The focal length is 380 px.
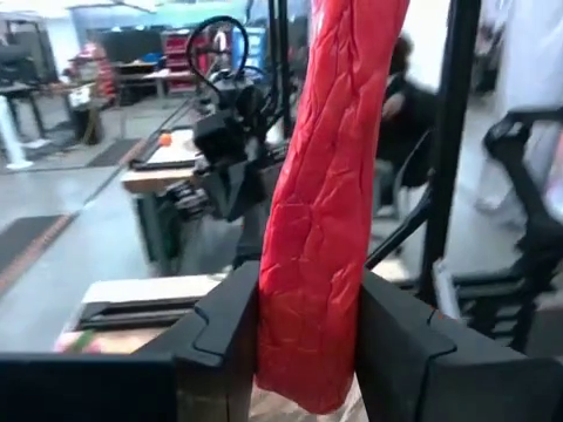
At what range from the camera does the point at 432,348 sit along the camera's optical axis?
0.061m

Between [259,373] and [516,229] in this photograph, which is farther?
[516,229]

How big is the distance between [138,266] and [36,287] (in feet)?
2.170

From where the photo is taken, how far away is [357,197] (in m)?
0.088

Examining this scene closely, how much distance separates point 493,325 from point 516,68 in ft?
9.485

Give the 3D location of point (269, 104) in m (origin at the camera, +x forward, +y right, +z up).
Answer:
(0.524, -0.017, 0.146)

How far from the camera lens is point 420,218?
0.737m

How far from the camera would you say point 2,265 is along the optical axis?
2736 mm

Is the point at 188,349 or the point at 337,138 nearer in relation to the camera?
the point at 188,349

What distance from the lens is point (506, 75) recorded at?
3.098 meters

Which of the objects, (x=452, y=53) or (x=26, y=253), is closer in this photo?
(x=452, y=53)

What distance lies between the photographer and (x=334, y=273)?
3.47 inches

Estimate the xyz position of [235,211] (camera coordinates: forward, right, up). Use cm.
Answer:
(50.8, -6.2, -0.1)

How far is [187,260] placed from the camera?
2559 mm

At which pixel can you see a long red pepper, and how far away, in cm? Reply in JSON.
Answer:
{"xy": [323, 201], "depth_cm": 8.8}

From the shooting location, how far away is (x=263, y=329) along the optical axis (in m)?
0.090

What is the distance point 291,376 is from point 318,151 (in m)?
0.054

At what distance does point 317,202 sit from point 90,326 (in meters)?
0.809
